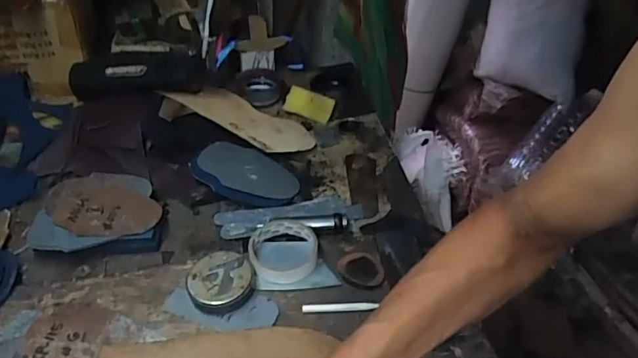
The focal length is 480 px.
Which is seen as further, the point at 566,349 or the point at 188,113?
the point at 566,349

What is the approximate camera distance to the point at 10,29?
75.7 centimetres

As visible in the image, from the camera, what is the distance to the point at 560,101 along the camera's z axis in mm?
1608

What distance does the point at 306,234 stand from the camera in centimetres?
62.5

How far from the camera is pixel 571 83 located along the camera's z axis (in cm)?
160.2

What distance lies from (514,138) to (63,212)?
151.9cm

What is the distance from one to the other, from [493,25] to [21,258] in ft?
4.911

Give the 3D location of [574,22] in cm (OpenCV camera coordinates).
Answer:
(82.6, -50.6, 156.4)

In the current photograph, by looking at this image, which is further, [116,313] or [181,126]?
[181,126]

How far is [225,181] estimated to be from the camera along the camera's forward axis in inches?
27.69

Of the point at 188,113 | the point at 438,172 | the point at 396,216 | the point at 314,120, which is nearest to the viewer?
the point at 396,216

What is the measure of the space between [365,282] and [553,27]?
1.374 m

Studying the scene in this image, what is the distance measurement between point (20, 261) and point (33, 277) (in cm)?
2.8

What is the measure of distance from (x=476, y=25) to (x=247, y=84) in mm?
1336

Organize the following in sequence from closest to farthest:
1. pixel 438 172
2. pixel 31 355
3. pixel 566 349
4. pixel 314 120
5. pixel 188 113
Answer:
pixel 31 355, pixel 188 113, pixel 314 120, pixel 438 172, pixel 566 349

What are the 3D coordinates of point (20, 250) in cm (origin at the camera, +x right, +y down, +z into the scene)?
(-39.7, 9.5, 64.3)

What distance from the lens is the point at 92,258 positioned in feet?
2.057

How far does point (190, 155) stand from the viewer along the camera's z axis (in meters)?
0.766

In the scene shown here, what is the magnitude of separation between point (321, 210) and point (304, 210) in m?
0.026

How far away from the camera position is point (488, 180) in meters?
1.635

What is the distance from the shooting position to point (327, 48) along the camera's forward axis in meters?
1.005

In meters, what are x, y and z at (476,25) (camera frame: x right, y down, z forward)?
(0.620, -0.605, 1.903)

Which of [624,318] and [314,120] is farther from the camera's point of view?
[624,318]
